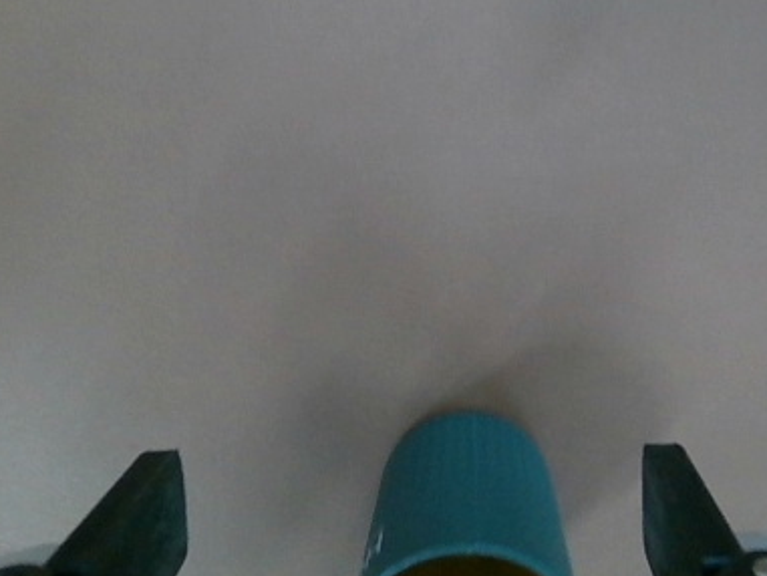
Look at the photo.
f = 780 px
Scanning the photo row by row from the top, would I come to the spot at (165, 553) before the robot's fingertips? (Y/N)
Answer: N
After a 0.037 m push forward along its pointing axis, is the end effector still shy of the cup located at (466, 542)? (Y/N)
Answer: Y
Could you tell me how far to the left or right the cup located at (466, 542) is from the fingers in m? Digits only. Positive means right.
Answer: 0.012
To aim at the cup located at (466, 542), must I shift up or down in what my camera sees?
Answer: down
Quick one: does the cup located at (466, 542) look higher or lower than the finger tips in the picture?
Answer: lower
